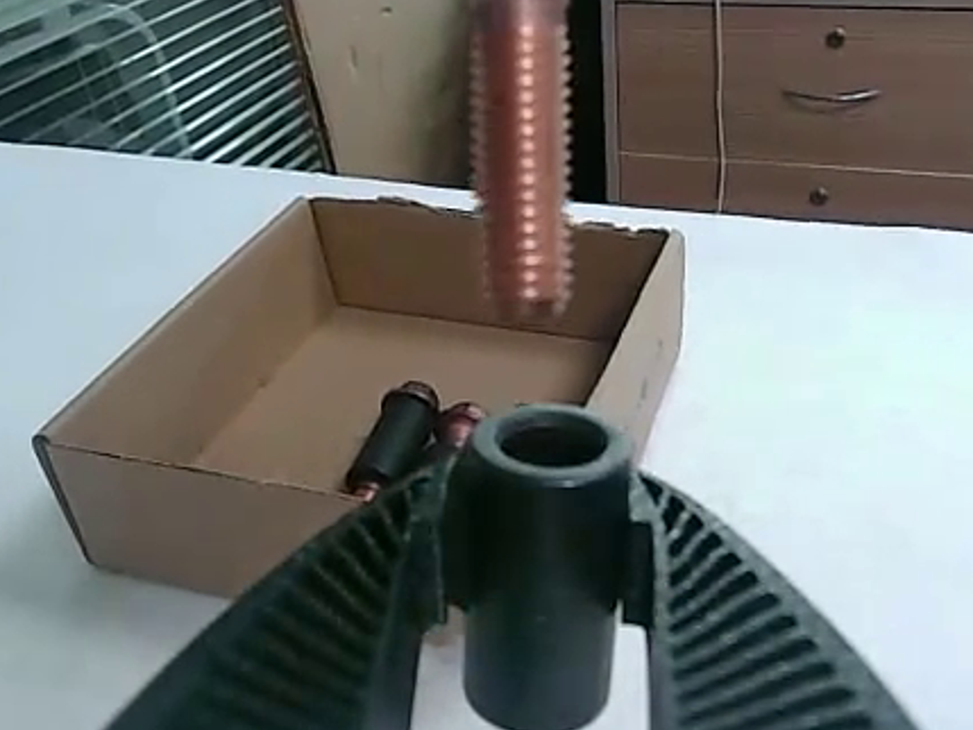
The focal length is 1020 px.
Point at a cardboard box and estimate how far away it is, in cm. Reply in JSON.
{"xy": [150, 484], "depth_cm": 27.5}
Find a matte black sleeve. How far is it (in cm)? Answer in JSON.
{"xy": [545, 595], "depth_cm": 13.0}
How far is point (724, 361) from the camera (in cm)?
38.6
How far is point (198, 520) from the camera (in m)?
0.279
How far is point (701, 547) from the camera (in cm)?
12.3
